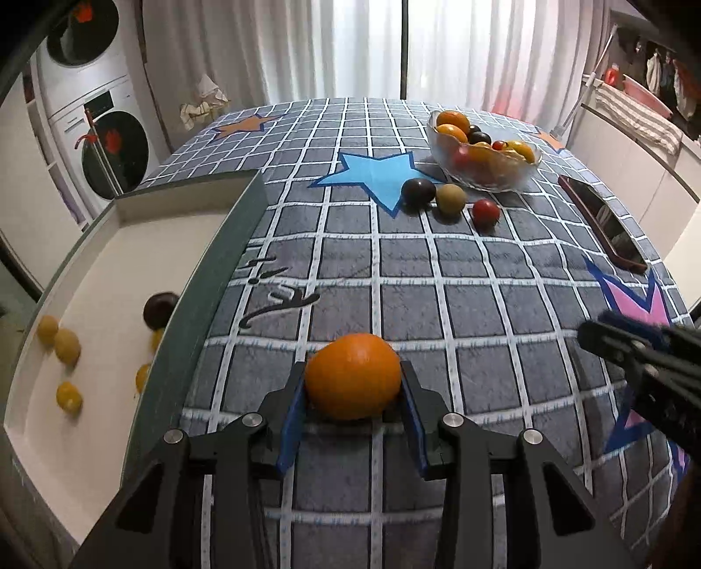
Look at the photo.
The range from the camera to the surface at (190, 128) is 41 inches.
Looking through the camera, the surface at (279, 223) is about 8 inches away.
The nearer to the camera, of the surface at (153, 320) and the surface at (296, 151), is the surface at (153, 320).
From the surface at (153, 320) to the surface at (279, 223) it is 5 inches.
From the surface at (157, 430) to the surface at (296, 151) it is 12 inches.
